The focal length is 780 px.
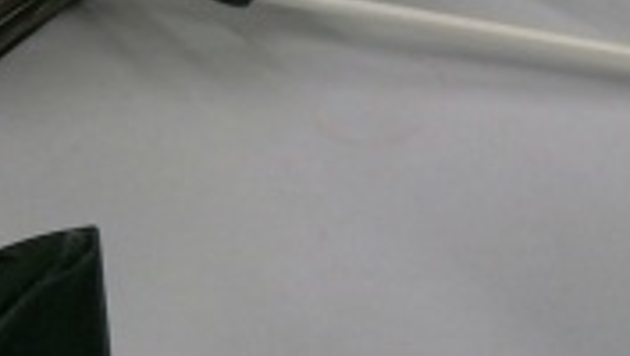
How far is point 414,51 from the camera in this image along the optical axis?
0.776ft

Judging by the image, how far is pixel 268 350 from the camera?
0.17m

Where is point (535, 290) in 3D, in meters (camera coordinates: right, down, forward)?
(0.049, 0.025, 0.168)

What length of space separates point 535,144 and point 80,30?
6.83 inches

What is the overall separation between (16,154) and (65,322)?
18.1 cm

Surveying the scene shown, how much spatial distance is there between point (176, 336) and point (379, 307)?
0.157 feet

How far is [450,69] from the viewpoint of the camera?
0.23 meters

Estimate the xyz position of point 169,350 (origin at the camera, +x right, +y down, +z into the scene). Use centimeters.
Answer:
(-3.3, 4.0, 18.1)

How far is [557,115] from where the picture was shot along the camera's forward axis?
20.3cm

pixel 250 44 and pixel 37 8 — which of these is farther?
pixel 37 8

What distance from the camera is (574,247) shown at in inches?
6.78

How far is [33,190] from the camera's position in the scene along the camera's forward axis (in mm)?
232

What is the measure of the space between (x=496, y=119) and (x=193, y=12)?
0.406 feet

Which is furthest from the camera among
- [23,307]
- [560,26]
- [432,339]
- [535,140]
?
[560,26]

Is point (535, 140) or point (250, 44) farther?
point (250, 44)

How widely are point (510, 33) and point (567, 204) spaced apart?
0.207 ft

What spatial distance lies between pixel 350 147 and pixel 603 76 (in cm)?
7.3

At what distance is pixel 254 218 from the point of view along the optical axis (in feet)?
0.67

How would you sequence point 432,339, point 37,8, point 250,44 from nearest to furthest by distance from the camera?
point 432,339 < point 250,44 < point 37,8

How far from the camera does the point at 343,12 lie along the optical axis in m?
0.25

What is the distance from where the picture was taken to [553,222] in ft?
0.59

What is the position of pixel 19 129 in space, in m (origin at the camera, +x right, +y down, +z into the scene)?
(-0.092, -0.015, 0.255)
